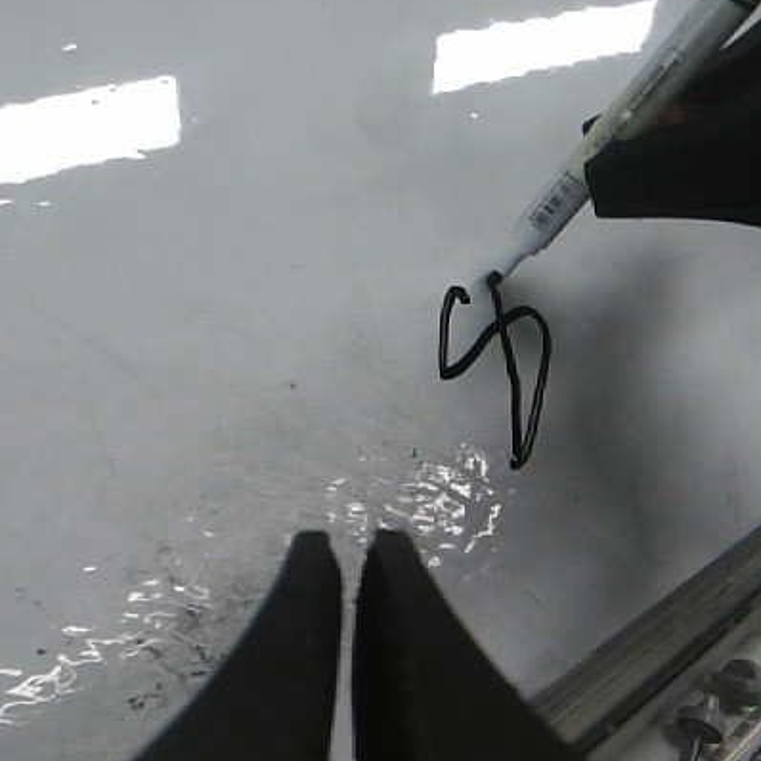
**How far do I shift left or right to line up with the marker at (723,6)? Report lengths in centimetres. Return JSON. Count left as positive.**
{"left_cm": -11.2}

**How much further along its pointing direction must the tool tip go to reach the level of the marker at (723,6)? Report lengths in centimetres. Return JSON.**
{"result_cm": 19.6}

